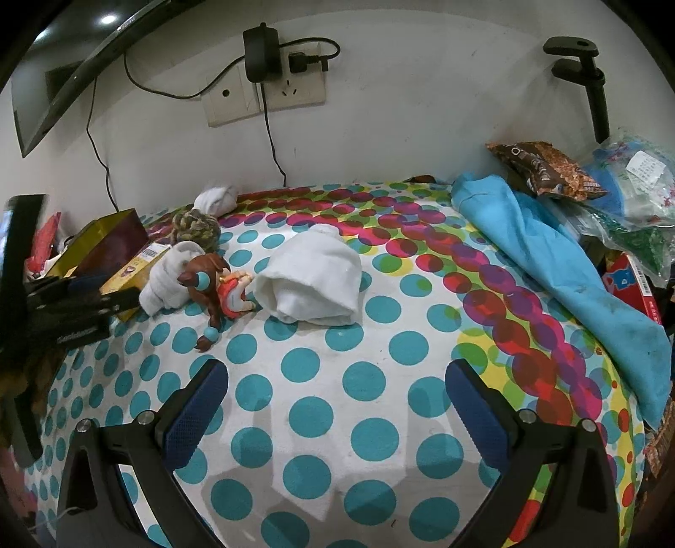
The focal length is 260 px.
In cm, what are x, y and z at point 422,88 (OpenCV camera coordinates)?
(10.5, -24.2, 23.7)

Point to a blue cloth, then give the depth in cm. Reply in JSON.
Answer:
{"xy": [549, 253], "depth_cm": 15.9}

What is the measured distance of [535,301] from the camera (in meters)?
0.162

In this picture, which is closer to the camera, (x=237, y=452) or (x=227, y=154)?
(x=237, y=452)

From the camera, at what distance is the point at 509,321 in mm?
154

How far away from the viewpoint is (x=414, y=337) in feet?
0.519

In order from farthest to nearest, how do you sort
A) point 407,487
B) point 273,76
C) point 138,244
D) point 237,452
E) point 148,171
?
point 148,171 > point 138,244 > point 273,76 > point 237,452 > point 407,487

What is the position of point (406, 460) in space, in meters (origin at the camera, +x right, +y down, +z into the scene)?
(0.035, 0.087, 0.105)

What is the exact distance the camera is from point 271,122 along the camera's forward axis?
0.943 feet

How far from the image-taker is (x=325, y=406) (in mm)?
134

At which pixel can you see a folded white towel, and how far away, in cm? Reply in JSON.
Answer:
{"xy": [312, 283], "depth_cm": 14.7}

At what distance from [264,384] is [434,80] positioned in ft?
1.182

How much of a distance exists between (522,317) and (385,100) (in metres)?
0.282

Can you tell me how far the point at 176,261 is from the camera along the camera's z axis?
0.186 m

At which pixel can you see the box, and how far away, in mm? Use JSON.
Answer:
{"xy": [135, 266], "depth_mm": 211}

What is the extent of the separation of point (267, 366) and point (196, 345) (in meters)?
0.059

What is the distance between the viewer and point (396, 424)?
0.121 m

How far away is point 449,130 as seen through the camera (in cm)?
27.1

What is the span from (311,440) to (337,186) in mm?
306

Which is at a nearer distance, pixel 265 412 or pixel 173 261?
pixel 265 412

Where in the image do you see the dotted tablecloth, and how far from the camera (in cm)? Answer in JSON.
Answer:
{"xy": [363, 380], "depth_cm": 14.3}
